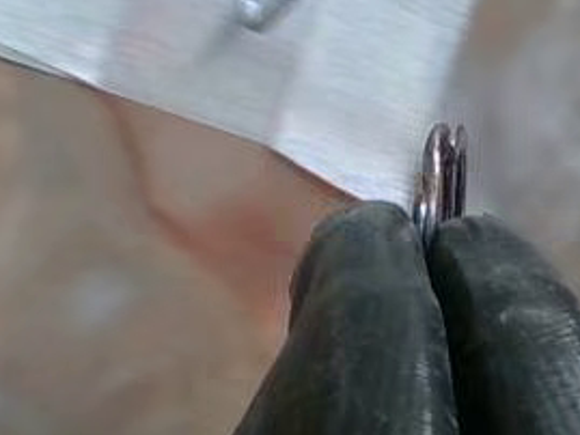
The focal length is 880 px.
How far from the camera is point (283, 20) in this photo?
157 millimetres

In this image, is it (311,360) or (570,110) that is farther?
(570,110)

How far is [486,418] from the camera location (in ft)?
0.205

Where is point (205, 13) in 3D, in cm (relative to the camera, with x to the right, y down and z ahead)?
(-1.5, -3.5, 15.1)

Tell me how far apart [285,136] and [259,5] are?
26 millimetres

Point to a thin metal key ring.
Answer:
[443, 175]

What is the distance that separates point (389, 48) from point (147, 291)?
0.066 metres

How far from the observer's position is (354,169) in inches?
6.89

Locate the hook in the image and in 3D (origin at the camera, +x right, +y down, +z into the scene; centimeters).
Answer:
(255, 5), at (-0.6, -3.8, 15.4)

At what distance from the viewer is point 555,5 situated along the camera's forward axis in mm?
179

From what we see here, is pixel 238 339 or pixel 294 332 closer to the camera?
pixel 294 332

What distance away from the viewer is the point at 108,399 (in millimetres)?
169

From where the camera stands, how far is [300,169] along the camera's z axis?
17.0cm

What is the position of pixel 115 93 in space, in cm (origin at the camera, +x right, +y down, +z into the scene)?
(-3.0, -2.1, 14.9)

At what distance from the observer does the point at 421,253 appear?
8.5 cm

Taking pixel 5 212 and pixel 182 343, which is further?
pixel 182 343

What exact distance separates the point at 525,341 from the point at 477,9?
4.68 inches

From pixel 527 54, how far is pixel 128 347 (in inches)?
4.00

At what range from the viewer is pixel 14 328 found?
6.12 inches
